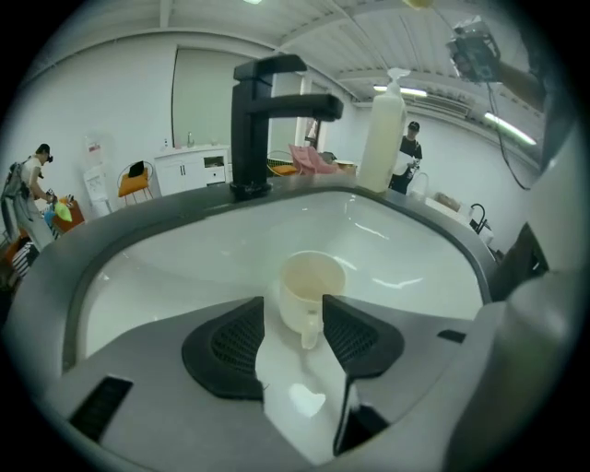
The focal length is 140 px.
Where in the image can you see a faucet?
=> (263, 119)
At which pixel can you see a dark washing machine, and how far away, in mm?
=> This image doesn't seem to have a dark washing machine in it.
